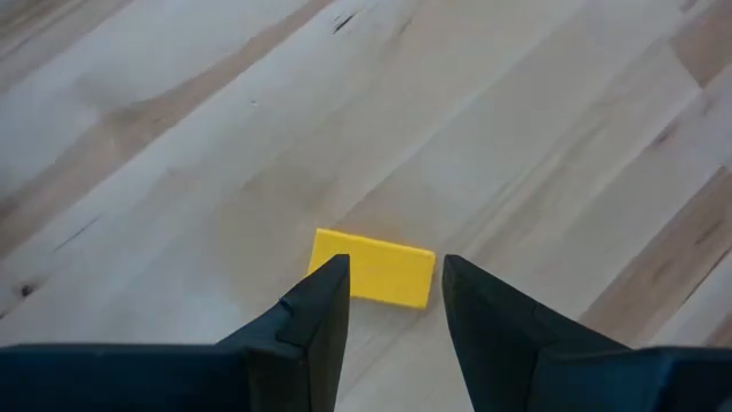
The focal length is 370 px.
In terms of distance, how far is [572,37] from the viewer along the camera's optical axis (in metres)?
0.22

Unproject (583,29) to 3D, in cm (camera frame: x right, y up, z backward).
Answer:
(12.8, 10.8, -21.9)

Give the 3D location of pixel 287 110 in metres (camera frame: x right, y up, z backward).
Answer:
(-0.041, 0.051, -0.190)

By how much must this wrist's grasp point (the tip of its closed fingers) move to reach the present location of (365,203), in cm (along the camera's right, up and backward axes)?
(-1.2, 2.2, -8.7)

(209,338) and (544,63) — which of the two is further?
(544,63)

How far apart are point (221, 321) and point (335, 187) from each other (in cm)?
9.0

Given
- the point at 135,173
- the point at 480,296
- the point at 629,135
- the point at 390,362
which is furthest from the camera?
the point at 629,135

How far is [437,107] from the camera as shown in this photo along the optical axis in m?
0.20

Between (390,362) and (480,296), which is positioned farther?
(390,362)

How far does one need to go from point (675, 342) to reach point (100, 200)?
13.09 inches

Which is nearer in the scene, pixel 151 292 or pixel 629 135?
pixel 151 292

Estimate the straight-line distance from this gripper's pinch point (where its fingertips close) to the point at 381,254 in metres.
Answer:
0.07

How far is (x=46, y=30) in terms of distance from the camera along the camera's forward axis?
17.1cm

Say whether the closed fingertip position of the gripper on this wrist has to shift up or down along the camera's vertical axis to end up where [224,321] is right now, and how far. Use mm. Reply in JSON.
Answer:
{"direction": "down", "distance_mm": 38}

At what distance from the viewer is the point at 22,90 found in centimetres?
16.9

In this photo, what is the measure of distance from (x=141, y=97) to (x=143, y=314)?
0.10m

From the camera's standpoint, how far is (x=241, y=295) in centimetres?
18.9

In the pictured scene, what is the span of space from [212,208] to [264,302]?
5.4 centimetres

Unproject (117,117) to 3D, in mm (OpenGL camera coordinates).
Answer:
(-120, 44, -176)

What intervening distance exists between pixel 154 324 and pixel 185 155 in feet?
0.28

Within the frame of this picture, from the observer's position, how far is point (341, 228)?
0.638 ft

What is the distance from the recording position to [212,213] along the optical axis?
0.601 ft

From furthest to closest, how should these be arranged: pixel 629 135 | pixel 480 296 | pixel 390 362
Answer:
pixel 629 135 > pixel 390 362 > pixel 480 296

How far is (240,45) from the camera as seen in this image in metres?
0.19

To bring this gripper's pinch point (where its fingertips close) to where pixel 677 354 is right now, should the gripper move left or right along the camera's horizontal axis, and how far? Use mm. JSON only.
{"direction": "right", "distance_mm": 22}

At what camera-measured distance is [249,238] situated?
18.7cm

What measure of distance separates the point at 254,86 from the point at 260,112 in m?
0.01
